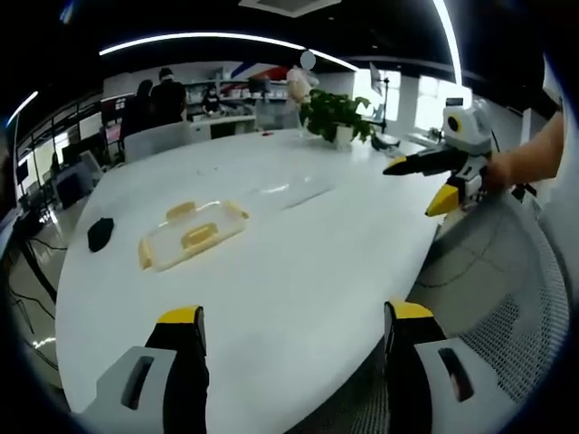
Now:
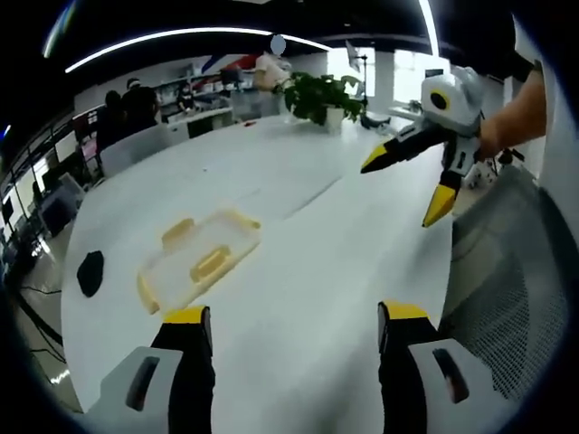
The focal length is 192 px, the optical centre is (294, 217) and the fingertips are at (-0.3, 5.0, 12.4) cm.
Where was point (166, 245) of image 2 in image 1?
[169, 220]
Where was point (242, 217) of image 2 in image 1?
[235, 207]
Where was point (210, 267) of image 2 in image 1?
[198, 237]
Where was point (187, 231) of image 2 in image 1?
[188, 212]
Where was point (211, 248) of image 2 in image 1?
[202, 223]
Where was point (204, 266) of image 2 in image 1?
[193, 235]
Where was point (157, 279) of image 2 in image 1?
[155, 243]
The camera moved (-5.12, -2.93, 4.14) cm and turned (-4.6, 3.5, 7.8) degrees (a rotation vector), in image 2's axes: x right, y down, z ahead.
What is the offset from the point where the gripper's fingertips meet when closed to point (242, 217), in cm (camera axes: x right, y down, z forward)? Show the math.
Match in image 1: (235, 207)
Lens distortion: small
With the camera's turn undone = (235, 207) rotated by (4.6, -3.5, -7.8) degrees = (220, 200)
Parallax in x = 220 - 242 = -22 px
Pixels from centre = 220 - 294 = -74 px
Depth = (focal length × move right - pixels from centre × move ahead) / parallax = (192 × (-5.12) - (-74) × 4.14) / (-22) = (-983.04 - (-306.36)) / (-22) = -676.68 / (-22) = 30.8 cm
Right of the camera = (x - centre x) × depth / focal length = (242 - 294) × 30.8 / 192 = -8.3 cm
Down from the camera = (y - centre y) × depth / focal length = (217 - 217) × 30.8 / 192 = 0.0 cm
From the fingertips = (right, down, depth) - fingertips = (-8.3, 0.0, 30.8) - (-0.3, 5.0, 12.4) = (-8.0, -5.0, 18.4) cm
Is that point where the fingertips would close? no
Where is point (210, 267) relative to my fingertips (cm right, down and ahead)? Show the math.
Match in image 1: (198, 237)
Lens distortion: small
With the camera's turn undone = (198, 237) rotated by (4.6, -3.5, -7.8) degrees = (186, 236)
Parallax in y = 236 - 267 = -31 px
Pixels from centre = 236 - 217 = 19 px
Depth = (focal length × move down - pixels from centre × move ahead) / parallax = (192 × (-2.93) - 19 × 4.14) / (-31) = (-562.56 - 78.66) / (-31) = -641.22 / (-31) = 20.7 cm
Right of the camera ≈ -9.9 cm
Down from the camera ≈ 5.8 cm
From the fingertips = (right, down, depth) - fingertips = (-9.9, 5.8, 20.7) - (-0.3, 5.0, 12.4) = (-9.6, 0.8, 8.3) cm
Is that point where the fingertips would close? no
